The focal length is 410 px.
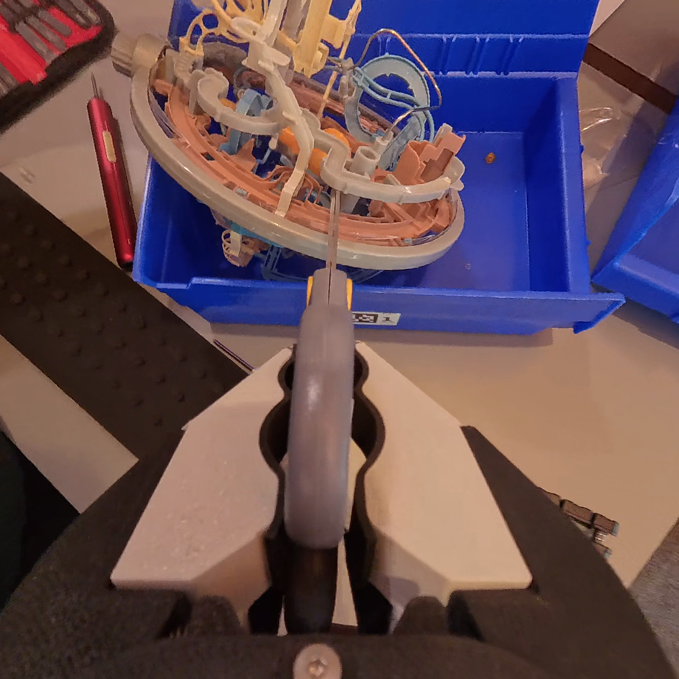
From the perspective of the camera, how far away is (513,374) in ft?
1.073

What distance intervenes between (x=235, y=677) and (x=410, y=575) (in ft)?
0.102

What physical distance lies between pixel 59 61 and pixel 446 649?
545mm

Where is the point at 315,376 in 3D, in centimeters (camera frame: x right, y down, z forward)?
(-0.5, 0.8, 7.5)

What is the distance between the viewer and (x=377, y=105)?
1.098 feet

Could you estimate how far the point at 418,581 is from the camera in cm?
6.2

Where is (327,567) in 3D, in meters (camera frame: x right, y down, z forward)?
(-0.002, 0.042, 0.070)

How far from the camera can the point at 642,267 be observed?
298 mm

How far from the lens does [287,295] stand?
0.262 meters

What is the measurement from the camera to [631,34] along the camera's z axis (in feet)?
1.400

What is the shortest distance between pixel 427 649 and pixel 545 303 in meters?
0.237

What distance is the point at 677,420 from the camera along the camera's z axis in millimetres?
316

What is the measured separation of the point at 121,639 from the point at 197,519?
0.021 meters

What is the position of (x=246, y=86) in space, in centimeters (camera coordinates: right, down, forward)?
(-5.6, -14.3, 25.4)

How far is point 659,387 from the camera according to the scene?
324 mm

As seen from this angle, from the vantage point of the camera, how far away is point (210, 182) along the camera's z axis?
8.10 inches
